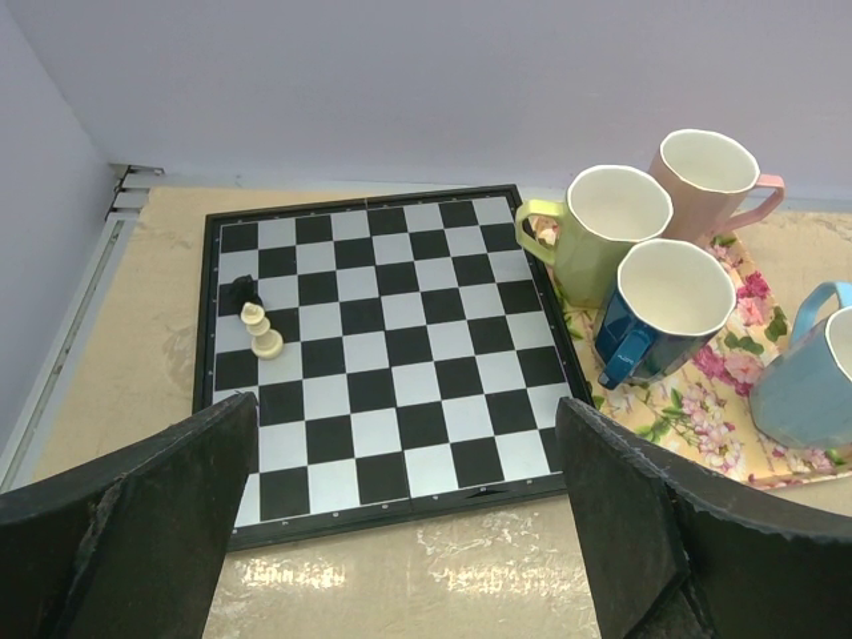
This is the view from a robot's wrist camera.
the floral tray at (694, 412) distance (gripper tips): 0.372 m.
L/R of the yellow-green cup w.r.t. gripper: Right.
remaining stroke from the fingertips to the yellow-green cup: 0.284 m.
